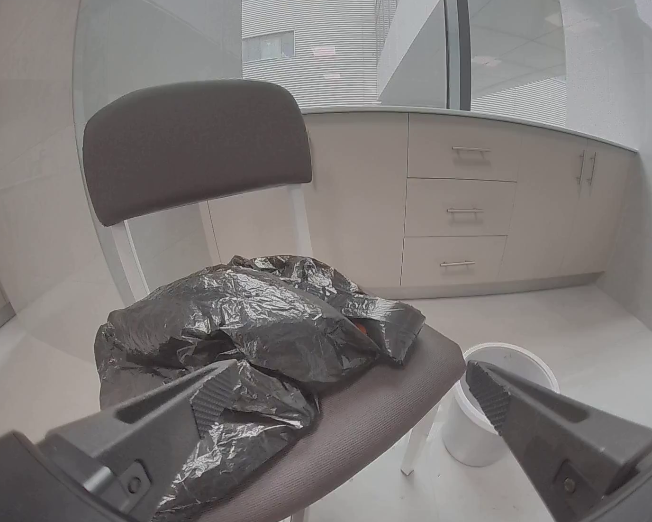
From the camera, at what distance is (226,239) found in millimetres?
967

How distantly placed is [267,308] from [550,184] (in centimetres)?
113.4

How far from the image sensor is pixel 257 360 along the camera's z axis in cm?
19.3

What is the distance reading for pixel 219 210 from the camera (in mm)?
913

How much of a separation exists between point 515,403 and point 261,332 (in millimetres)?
180

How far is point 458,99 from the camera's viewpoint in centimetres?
98.8

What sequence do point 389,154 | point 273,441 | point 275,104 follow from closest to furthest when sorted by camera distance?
1. point 273,441
2. point 275,104
3. point 389,154

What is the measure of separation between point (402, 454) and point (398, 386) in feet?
1.529

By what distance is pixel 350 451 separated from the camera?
0.579 ft

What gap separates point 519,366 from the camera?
457 millimetres

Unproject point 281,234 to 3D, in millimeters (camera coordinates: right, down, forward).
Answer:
(-173, -100, 936)

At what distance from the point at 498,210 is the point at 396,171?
1.455 ft

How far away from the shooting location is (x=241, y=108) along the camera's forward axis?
363 millimetres

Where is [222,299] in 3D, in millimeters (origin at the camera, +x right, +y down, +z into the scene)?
(-99, 37, 226)

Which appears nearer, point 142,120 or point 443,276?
point 142,120

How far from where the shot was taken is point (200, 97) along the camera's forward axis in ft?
1.057

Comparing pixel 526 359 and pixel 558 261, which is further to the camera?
pixel 558 261

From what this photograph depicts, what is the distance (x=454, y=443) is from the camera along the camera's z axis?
44.4 cm

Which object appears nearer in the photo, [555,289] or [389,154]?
[389,154]

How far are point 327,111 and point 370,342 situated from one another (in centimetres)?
75.8

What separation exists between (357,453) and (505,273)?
107.8cm

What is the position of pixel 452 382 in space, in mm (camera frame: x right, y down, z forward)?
(141, 140, 240)

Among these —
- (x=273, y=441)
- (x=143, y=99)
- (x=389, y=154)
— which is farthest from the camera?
(x=389, y=154)
